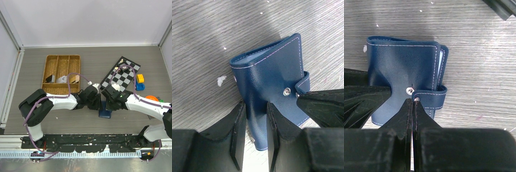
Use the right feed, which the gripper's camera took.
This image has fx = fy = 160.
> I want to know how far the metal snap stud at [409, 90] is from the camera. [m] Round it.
0.16 metres
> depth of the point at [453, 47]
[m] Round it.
0.15 metres
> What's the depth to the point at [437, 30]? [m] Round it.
0.15 metres
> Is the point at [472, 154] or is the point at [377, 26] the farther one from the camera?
the point at [377, 26]
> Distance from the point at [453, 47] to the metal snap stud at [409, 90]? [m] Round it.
0.06 metres
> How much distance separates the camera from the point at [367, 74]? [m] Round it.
0.16 metres
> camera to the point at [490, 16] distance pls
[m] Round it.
0.14 metres
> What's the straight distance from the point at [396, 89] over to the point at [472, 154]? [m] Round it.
0.13 metres
